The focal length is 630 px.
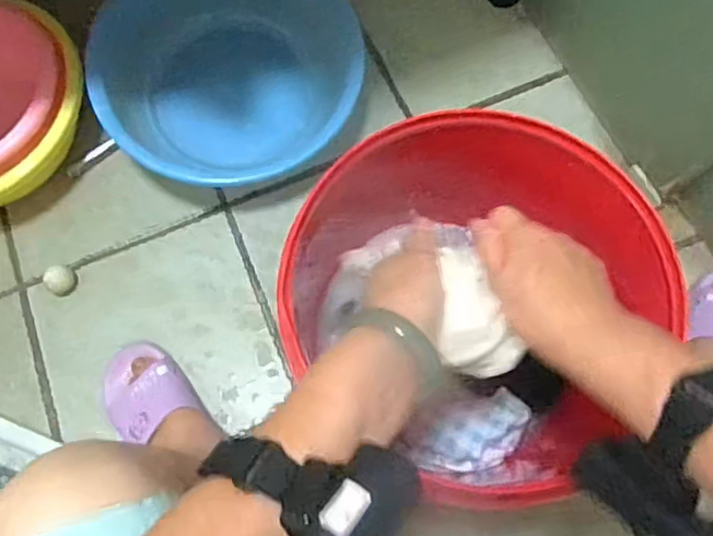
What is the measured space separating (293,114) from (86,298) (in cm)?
39.7

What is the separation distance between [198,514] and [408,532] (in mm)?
522

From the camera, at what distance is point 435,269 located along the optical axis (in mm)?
408

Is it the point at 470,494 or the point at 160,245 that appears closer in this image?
the point at 470,494

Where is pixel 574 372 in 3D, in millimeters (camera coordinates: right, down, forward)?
(128, 60, 386)

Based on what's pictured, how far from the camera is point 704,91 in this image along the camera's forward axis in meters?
0.75

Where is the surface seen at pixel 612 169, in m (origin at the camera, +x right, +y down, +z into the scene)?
(0.203, -0.080, 0.510)

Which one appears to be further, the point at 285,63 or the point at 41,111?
the point at 285,63

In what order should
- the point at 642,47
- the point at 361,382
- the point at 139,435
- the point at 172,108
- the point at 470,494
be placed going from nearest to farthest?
the point at 361,382 → the point at 470,494 → the point at 139,435 → the point at 642,47 → the point at 172,108

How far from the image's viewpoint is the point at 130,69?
34.03 inches

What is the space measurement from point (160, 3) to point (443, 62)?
437 millimetres

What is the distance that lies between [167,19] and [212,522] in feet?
2.58

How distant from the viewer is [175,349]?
0.82 m

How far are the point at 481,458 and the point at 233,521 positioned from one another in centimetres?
38.9

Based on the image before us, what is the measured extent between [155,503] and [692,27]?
2.436 feet

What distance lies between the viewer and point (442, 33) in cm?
98.5

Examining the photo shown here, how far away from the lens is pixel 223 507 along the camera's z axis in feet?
0.97

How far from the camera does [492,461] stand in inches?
25.29

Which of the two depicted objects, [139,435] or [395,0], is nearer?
[139,435]

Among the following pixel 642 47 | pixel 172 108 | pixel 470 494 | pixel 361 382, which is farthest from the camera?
pixel 172 108

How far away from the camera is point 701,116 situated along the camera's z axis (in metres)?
0.77

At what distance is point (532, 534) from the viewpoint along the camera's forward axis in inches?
29.72

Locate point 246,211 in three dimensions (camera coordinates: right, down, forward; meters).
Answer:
(-0.156, -0.080, 0.872)
